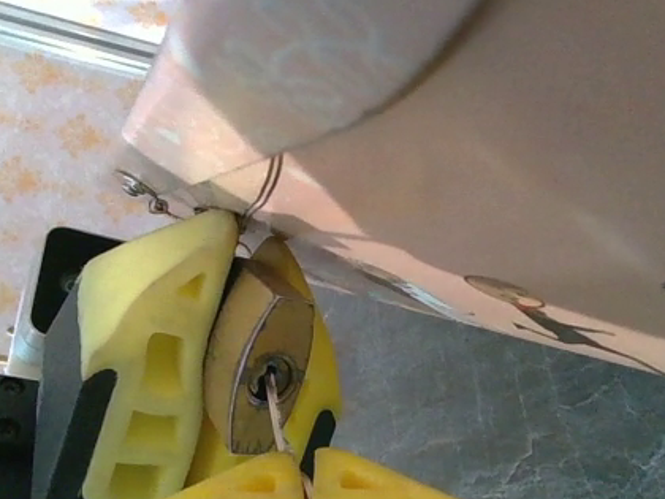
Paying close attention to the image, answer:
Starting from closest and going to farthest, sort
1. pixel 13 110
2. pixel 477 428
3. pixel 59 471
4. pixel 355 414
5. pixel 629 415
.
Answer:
pixel 59 471 < pixel 629 415 < pixel 477 428 < pixel 355 414 < pixel 13 110

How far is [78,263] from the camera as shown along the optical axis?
196 mm

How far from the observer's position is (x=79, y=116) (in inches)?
30.03

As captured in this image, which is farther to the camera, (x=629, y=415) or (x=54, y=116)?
(x=54, y=116)

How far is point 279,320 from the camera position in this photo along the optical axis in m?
0.112

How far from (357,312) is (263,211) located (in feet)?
0.660

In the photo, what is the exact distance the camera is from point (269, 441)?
12.2 centimetres

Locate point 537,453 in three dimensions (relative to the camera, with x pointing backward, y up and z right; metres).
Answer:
(-0.187, -0.061, 0.061)

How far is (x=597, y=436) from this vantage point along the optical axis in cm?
16.8

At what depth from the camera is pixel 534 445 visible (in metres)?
0.189

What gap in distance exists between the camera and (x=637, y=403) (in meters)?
0.159

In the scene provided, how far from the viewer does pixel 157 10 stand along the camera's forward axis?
0.725 meters

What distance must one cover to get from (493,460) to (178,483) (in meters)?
0.119

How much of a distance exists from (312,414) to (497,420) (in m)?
0.099

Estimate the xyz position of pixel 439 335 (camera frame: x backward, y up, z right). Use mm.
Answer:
(-244, -33, 42)

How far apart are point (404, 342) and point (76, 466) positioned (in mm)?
175

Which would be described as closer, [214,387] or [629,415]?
[214,387]
